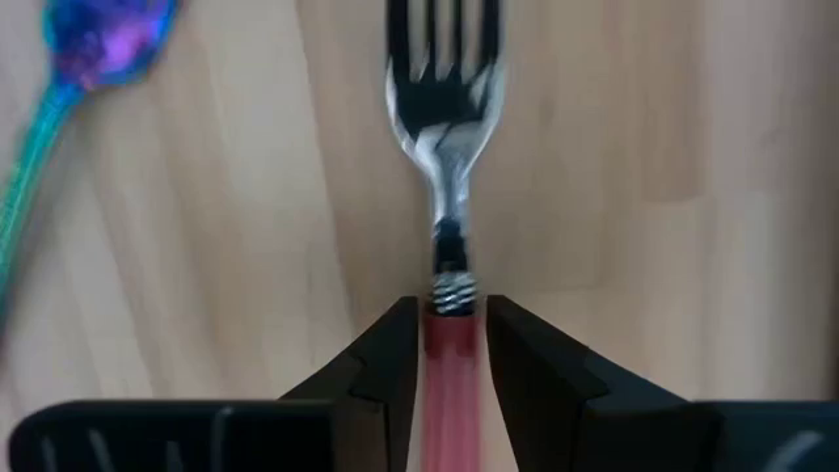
(1) how to center the jaws on the fork at (448, 197)? left or right, up or down, how much
Measure in centimetres. Just the number. Positive means right and down.
Solution: [-0.3, -3.0]
